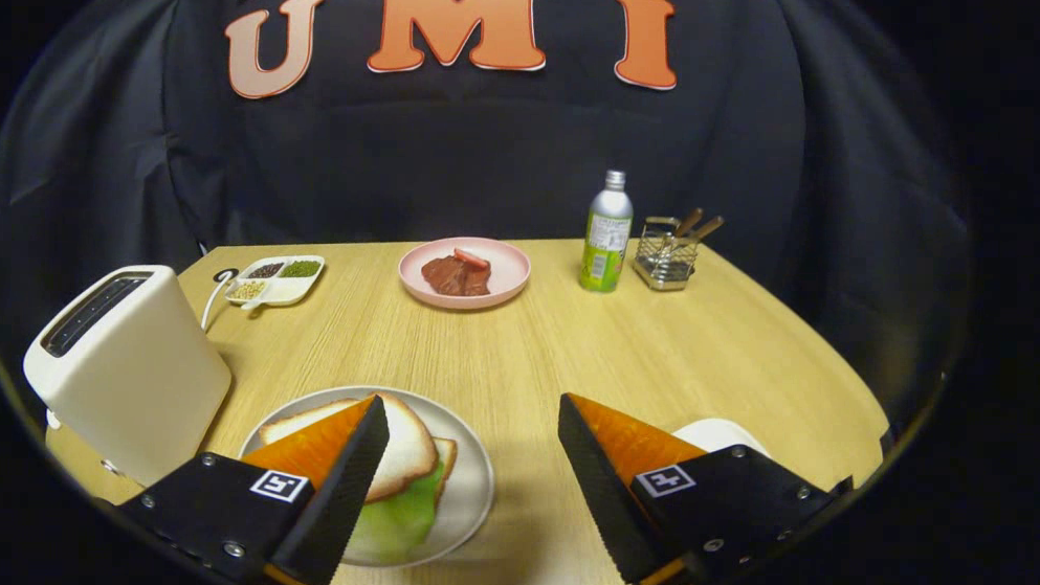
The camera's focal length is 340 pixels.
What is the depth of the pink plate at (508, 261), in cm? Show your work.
Actual span ≈ 21.1 cm
Edge pixels: (399, 273), (529, 273)
Span in the image = 529 - 399 = 130 px
Distance = focal length × actual span / span in the image = 340 × 21.1 / 130 = 55.2 cm
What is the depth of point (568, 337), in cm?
41.6
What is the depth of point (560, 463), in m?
0.246
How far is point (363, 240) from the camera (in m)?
0.854
